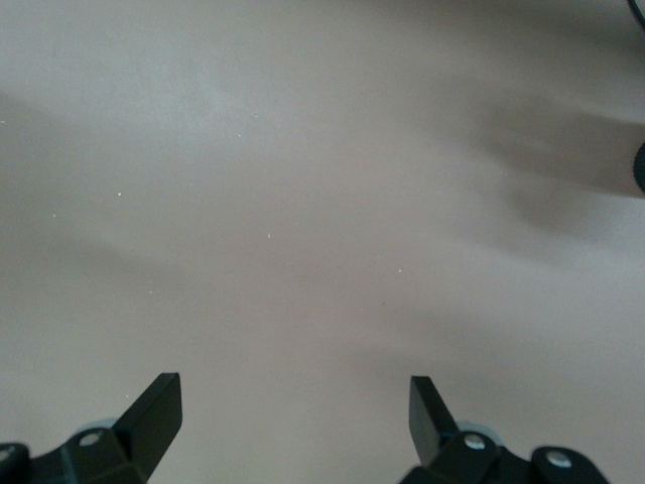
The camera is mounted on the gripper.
Query: Camera-to-spot at (397, 449) range? I need it in inches. Just the number.
Result: 23.4
Query: What's the distance between the spot at (185, 432) and the spot at (310, 65)? I need it in inches. Just the number.
Result: 22.6
Query: Checking: how far is the spot at (185, 432) from my camera right now? I need it in inches. Just the number.
Result: 23.7
Query: what depth is the spot at (629, 409) at
I need it in inches. Just the number.
Result: 22.7
Query: Say how far the spot at (282, 58) is from the spot at (629, 409). I need it in inches. Just the number.
Result: 28.1
Query: If I'm looking through this camera, how far away is the spot at (282, 58)? I need it in inches. Just the number.
Result: 20.6
